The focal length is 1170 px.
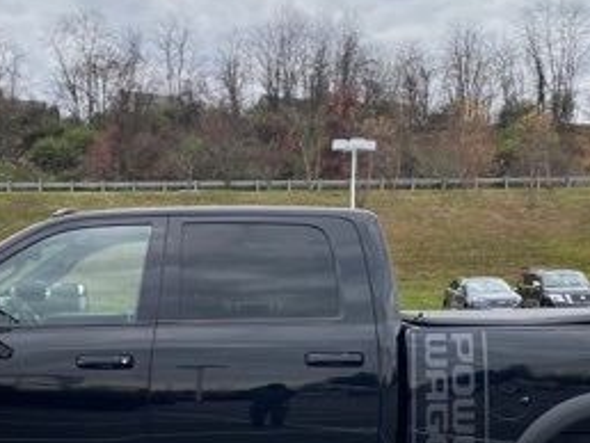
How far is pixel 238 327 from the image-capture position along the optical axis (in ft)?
17.4

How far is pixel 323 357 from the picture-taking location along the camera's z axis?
521 cm

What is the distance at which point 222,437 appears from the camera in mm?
5167

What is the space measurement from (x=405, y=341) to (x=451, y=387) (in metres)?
0.29

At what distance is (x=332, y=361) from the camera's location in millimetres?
5215

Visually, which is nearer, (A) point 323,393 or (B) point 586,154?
(A) point 323,393

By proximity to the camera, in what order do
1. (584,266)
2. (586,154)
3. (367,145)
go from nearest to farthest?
(367,145)
(584,266)
(586,154)

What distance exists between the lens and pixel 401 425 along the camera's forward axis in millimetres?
5228

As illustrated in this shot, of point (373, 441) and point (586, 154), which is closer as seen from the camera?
point (373, 441)

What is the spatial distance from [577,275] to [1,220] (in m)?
29.5

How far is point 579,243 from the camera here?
179 ft

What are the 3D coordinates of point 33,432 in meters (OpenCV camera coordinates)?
(-1.18, 0.95, 5.15)

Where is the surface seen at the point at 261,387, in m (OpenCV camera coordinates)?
(-0.15, 0.74, 5.18)

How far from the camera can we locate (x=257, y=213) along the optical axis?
18.5 feet

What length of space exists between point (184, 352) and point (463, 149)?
59.7 meters

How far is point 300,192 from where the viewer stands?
204 feet

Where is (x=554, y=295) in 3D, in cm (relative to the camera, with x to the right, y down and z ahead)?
(814, 236, 3716)

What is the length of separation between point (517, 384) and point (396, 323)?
0.61 metres

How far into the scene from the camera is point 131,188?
66138 millimetres

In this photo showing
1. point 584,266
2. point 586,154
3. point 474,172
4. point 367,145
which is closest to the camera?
point 367,145

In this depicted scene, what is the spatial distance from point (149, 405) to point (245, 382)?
1.46 ft

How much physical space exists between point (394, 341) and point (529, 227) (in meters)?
52.3

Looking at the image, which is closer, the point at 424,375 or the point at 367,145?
the point at 424,375
